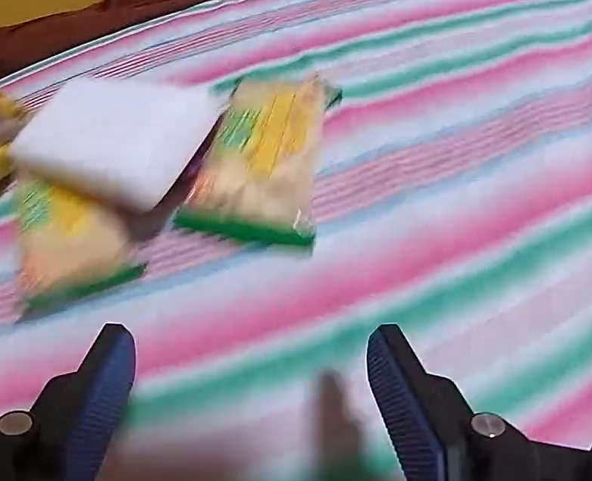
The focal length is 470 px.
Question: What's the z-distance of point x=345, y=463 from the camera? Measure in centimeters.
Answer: approximately 13.6 cm

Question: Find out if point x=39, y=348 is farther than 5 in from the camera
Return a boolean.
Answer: true

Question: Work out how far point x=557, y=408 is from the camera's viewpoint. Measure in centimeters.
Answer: approximately 13.4 cm

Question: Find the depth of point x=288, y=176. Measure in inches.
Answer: approximately 7.8 in

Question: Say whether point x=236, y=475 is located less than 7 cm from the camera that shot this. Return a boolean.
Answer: false

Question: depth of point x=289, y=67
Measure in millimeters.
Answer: approximately 276 mm

